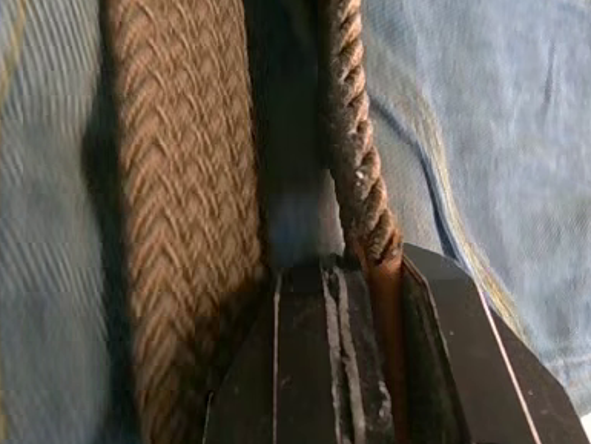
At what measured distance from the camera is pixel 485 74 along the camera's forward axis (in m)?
0.185

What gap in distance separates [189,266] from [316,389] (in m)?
0.026

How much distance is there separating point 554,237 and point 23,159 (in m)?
0.171

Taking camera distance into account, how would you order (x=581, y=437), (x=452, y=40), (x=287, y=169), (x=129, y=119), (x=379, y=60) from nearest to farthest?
(x=581, y=437), (x=129, y=119), (x=287, y=169), (x=379, y=60), (x=452, y=40)

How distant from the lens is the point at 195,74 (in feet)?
0.300

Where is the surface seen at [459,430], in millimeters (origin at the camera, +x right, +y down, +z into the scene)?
(16, 20, 58)

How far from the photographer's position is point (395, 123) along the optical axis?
13.9 cm

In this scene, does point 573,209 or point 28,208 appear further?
point 573,209

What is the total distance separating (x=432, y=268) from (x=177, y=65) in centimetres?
4.5

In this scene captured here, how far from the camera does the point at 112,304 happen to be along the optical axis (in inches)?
2.93

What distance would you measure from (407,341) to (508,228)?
118 mm

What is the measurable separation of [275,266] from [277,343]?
0.093 feet

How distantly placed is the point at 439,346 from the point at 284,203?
0.043 meters

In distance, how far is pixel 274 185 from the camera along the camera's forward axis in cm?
10.2

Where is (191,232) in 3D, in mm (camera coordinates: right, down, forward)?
(-13, 1, 80)

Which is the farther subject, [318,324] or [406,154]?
[406,154]

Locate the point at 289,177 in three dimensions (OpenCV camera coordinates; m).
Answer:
(-0.001, -0.007, 0.104)

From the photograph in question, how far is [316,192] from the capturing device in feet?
0.346

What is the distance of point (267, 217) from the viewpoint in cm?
9.8

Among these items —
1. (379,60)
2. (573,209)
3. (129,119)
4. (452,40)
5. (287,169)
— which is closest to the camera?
(129,119)

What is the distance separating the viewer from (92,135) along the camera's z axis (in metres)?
0.080

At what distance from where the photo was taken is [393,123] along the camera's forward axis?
13.8 centimetres

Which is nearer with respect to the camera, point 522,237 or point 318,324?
point 318,324
